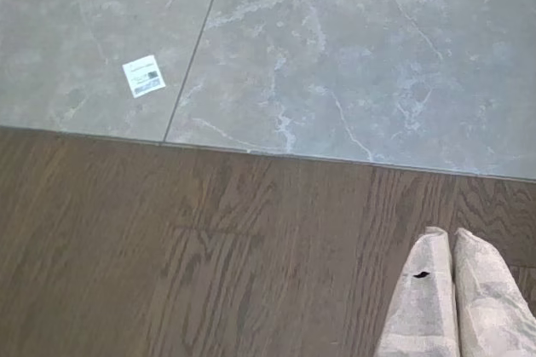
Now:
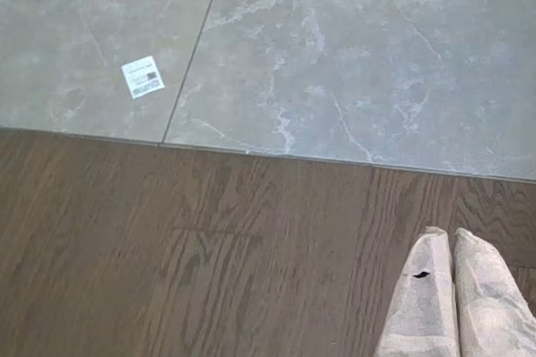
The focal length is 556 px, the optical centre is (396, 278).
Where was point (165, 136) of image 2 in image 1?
[166, 135]
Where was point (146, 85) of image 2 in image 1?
[148, 84]
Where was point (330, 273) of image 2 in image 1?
[331, 272]
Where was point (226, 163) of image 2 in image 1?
[227, 162]
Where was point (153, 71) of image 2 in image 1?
[154, 70]
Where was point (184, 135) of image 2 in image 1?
[185, 135]
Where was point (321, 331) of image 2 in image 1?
[322, 331]
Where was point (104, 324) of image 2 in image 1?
[105, 323]
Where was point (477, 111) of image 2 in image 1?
[478, 110]
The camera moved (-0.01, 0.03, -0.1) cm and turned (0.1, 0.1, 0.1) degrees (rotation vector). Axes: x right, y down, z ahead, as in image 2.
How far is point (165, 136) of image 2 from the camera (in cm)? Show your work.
In image 1: (166, 135)
Lens distortion: small
Without the rotation = (166, 135) rotated by (-0.1, -0.1, -0.1) degrees = (165, 136)
Parallax in x = 165 - 165 = 0 px, too small to triangulate
Depth ~ 84.6 cm
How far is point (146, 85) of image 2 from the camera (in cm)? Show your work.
In image 1: (148, 84)
Lens distortion: small
Without the rotation = (148, 84) rotated by (-0.1, -0.1, -0.1) degrees = (147, 85)
Parallax in x = 147 - 146 = 1 px, too small to triangulate
Depth ~ 88.3 cm
